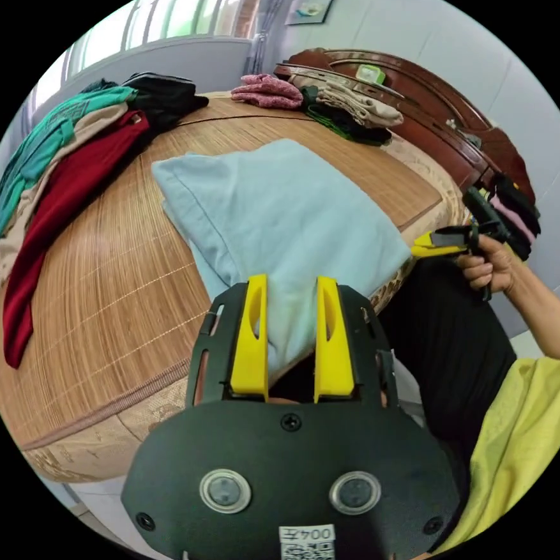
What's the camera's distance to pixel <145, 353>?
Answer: About 0.153 m.
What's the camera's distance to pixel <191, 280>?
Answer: About 0.206 m.
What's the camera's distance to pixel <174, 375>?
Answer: About 0.150 m.
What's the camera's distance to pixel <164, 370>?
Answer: About 0.150 m.
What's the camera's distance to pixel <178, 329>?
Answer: About 0.175 m.
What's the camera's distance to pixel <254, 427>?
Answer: About 0.044 m.
